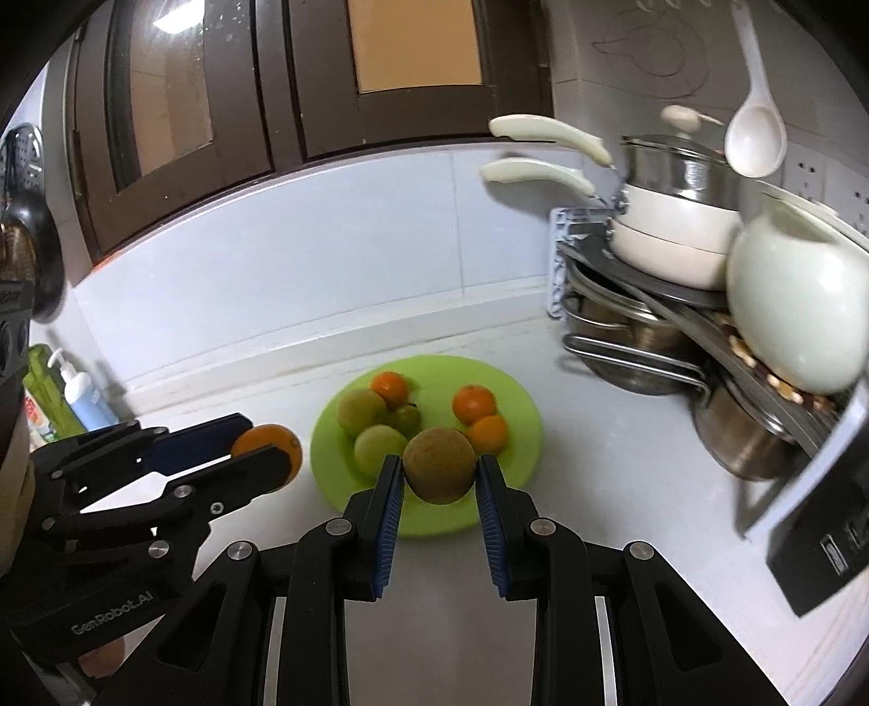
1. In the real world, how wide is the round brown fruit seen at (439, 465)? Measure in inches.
1.0 inches or so.
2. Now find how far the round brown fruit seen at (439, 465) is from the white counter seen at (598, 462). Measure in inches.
I'd say 9.3 inches.
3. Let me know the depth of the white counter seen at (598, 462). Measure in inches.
11.1 inches or so.
